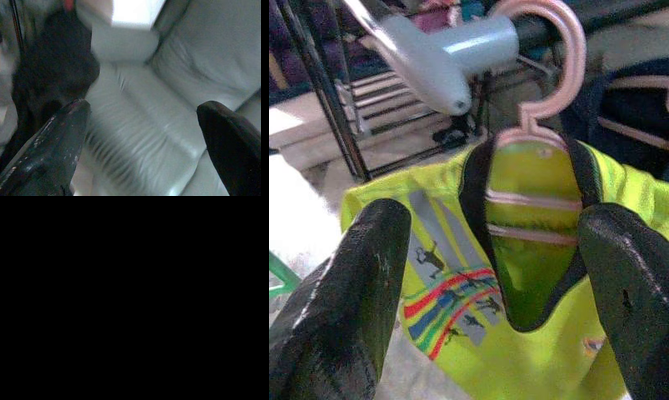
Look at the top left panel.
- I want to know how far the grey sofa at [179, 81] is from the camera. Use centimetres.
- 86.4 centimetres
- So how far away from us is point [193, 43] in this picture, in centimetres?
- 81.0 centimetres
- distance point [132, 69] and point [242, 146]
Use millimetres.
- 774 millimetres
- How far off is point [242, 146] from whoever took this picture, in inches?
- 2.5 inches
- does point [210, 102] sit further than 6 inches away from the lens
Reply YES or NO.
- NO
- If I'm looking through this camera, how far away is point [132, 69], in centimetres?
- 82.3 centimetres
